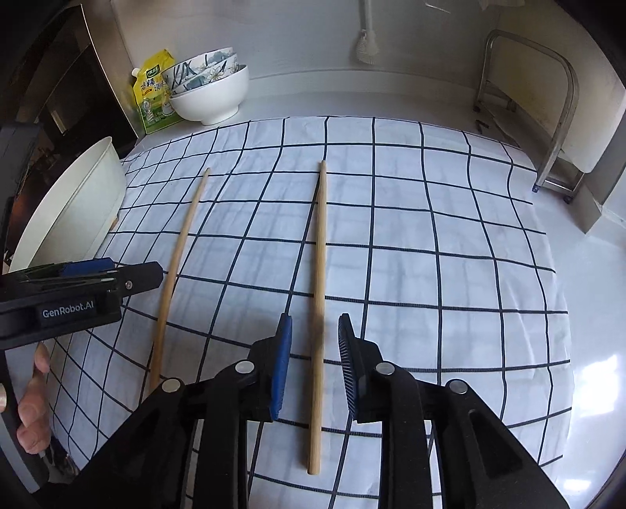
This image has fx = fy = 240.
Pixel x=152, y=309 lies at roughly 15.4 cm from the camera.
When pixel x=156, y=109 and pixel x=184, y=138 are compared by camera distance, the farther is pixel x=156, y=109.
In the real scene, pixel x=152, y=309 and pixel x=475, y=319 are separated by 22.8 cm, point to point.
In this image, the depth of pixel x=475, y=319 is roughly 12.4 cm.
